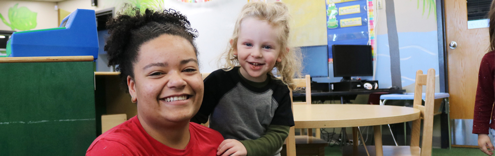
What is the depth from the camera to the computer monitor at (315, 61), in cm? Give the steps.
Edges: (314, 45), (314, 77)
Physical span parallel to the image plane ~ 34.7 cm
Span in pixels = 77 - 45 = 32 px
Focal length ~ 330 px
Depth = focal length * physical span / span in pixels = 330 * 34.7 / 32 = 357.8 cm
